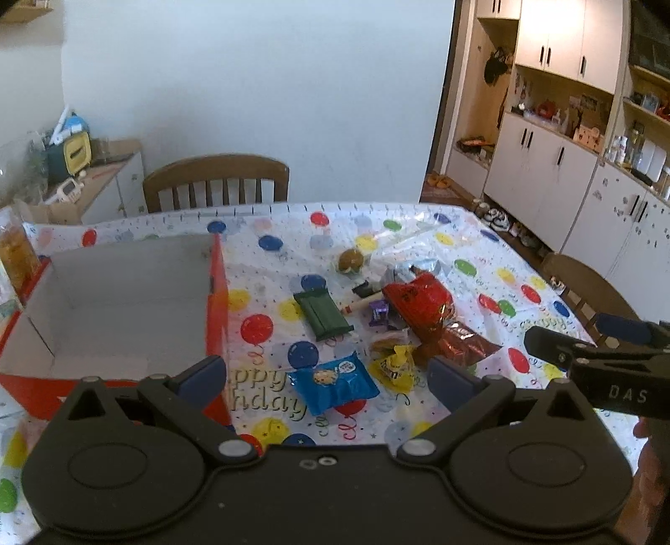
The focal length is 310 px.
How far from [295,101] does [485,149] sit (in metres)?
2.125

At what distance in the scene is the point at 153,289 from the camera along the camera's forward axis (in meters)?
0.399

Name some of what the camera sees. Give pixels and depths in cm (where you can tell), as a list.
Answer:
- yellow packet (396, 363): 33.6 cm
- dark green packet (323, 315): 41.8 cm
- small purple sweet (379, 312): 41.3 cm
- blue cookie packet (333, 382): 31.1 cm
- red bag (419, 300): 39.0 cm
- red cardboard box (216, 310)

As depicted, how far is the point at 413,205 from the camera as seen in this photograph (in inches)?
28.87

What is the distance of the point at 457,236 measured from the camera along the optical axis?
2.105 ft

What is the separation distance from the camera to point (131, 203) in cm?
91.6

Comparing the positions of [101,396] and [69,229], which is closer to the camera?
[101,396]

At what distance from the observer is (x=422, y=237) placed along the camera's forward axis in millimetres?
621

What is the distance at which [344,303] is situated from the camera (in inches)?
17.86

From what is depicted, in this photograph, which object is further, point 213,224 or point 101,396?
point 213,224

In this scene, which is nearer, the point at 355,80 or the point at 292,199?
the point at 355,80

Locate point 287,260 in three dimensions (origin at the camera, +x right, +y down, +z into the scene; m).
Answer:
(-0.071, -0.041, 0.518)

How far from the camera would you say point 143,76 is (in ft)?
2.681

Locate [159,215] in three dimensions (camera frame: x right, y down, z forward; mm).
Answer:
(-372, -152, 598)

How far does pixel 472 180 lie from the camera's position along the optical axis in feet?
8.511

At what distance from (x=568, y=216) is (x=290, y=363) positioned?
2.194m

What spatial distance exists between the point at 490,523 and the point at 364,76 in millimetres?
1340

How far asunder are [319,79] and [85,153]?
3.001 feet
